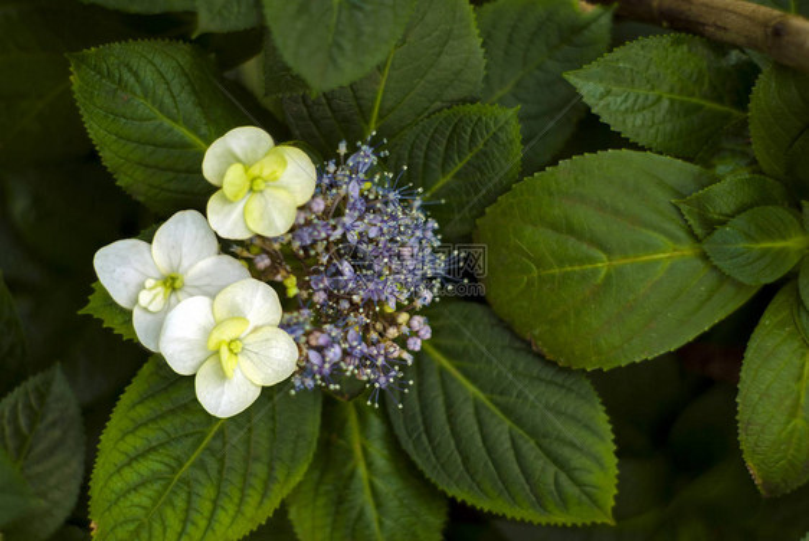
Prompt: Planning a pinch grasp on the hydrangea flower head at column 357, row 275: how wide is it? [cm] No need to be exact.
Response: ~8 cm

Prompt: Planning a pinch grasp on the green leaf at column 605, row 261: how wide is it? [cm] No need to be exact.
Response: ~7 cm

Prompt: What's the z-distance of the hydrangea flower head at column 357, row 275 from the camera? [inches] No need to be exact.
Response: ~14 in

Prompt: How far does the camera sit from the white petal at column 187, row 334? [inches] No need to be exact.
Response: ~14 in

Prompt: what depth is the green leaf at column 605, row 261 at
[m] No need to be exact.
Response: ~0.38 m

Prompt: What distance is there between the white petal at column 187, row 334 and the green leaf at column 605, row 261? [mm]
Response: ~134 mm

